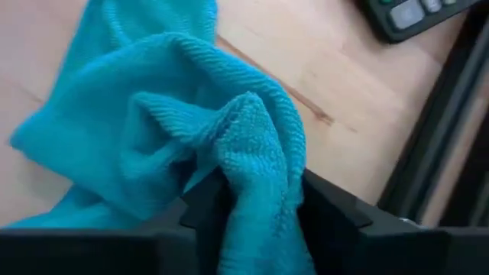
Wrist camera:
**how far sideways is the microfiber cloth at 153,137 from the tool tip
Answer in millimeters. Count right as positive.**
-54

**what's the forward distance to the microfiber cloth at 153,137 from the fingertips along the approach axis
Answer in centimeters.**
1.3

